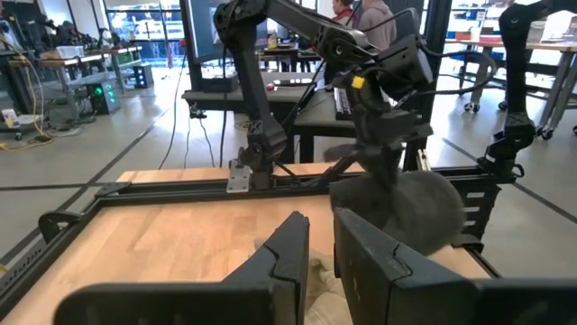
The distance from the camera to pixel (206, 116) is 45.7 in.
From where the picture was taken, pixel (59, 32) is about 162.3 in away.
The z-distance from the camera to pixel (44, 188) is 97.3 in.
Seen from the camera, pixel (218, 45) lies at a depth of 42.6 in.
